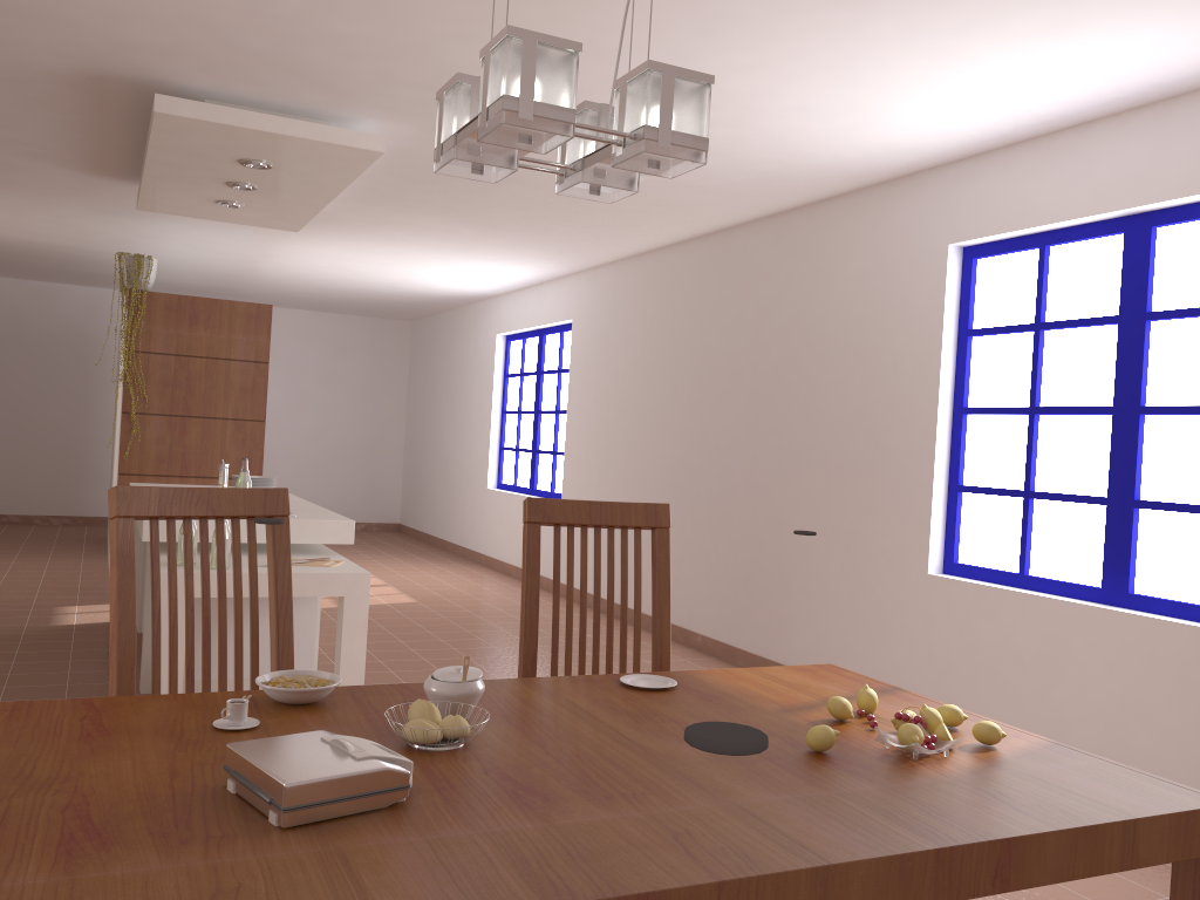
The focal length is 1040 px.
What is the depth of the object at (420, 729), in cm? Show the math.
Edges: (402, 731), (442, 731)
Real size ≈ 5.6 cm
Size in pixels = 442 - 402 = 40 px
Distance from the camera = focal length * real size / size in pixels = 1040 * 5.6 / 40 = 145.6 cm
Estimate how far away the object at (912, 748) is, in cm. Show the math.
Edges: (875, 729), (960, 740)
Real size ≈ 13.1 cm
Size in pixels = sqrt((960 - 875)^2 + (740 - 729)^2) = 86 px
Distance from the camera = focal length * real size / size in pixels = 1040 * 13.1 / 86 = 158.4 cm
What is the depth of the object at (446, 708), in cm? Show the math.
Edges: (385, 717), (490, 717)
Real size ≈ 15.2 cm
Size in pixels = 490 - 385 = 105 px
Distance from the camera = focal length * real size / size in pixels = 1040 * 15.2 / 105 = 150.6 cm
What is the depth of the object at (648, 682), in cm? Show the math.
Edges: (619, 680), (677, 682)
Real size ≈ 11.0 cm
Size in pixels = sqrt((677 - 619)^2 + (682 - 680)^2) = 58 px
Distance from the camera = focal length * real size / size in pixels = 1040 * 11.0 / 58 = 197.2 cm
